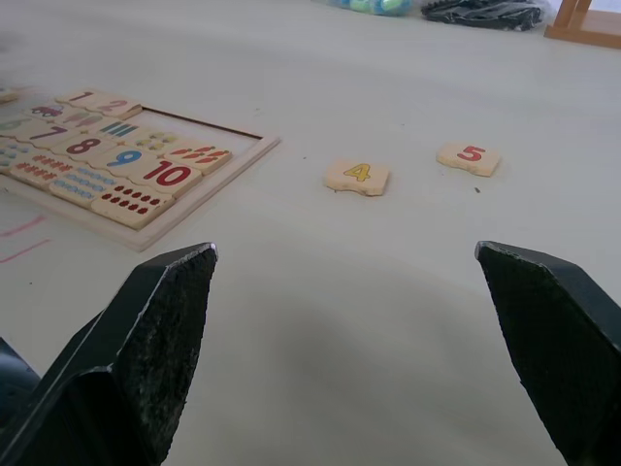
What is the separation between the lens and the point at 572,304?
6.6 cm

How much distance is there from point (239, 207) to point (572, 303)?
173 mm

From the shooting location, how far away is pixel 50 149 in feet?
0.820

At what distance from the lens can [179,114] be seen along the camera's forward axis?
301mm

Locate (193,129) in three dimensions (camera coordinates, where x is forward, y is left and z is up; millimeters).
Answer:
(284, 86, 73)

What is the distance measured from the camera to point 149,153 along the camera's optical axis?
0.248 metres

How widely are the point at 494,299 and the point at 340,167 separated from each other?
0.158 metres

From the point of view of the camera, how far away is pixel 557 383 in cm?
6.9

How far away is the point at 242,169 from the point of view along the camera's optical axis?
0.241 m

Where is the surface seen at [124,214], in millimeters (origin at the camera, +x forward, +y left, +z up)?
(201, 97, 7)

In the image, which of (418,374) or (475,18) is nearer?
(418,374)

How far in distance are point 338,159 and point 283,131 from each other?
59 millimetres

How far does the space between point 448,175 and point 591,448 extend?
0.197 metres

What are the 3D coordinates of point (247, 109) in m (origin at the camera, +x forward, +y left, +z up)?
(0.314, 0.050, 0.097)

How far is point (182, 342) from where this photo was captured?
77 mm

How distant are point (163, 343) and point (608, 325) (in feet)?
0.247

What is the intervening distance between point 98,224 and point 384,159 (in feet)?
0.576

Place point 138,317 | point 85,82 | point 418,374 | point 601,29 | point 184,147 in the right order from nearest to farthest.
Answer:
point 138,317, point 418,374, point 184,147, point 85,82, point 601,29

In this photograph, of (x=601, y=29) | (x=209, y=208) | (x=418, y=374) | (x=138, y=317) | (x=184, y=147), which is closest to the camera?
(x=138, y=317)

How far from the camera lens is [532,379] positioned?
3.04 inches

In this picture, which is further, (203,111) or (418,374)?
(203,111)

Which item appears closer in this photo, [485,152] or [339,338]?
[339,338]

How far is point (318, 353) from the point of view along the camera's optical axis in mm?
139
